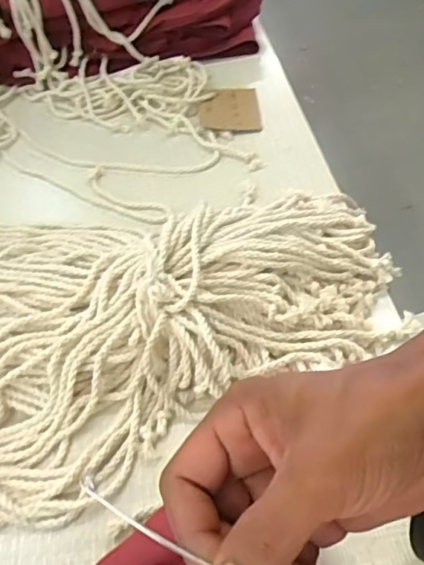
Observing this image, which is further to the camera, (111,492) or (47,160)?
(47,160)

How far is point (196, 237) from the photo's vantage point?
0.56 m

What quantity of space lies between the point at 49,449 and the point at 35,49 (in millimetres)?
634

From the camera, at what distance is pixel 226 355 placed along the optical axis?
0.49 m

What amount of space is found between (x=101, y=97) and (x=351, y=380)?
0.74m

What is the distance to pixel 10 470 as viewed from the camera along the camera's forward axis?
49.4 centimetres

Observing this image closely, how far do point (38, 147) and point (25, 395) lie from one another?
41.6 cm

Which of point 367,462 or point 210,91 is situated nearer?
point 367,462

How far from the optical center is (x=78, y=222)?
0.69m

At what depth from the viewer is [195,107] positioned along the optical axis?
32.11 inches

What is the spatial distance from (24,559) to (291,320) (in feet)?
0.98

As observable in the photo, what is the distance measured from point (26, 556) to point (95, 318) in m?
0.20

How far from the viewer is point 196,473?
23.0 cm

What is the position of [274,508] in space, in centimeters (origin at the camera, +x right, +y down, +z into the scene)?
(2.1, 7.8, 19.8)

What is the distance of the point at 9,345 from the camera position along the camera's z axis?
54.1 centimetres

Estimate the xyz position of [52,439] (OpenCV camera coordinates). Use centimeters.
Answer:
(-14.4, 14.1, 51.1)

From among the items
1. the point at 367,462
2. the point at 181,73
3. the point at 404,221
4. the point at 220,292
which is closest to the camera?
the point at 367,462

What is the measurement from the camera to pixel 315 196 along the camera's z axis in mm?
665

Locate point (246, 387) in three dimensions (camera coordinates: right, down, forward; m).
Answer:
(0.015, 0.045, 0.241)

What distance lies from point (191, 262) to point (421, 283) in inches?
59.84

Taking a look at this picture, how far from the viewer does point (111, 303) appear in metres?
0.53

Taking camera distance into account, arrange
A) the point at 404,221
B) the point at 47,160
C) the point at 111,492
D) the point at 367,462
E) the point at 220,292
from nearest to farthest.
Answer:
the point at 367,462 < the point at 111,492 < the point at 220,292 < the point at 47,160 < the point at 404,221

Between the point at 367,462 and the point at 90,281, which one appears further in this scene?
the point at 90,281
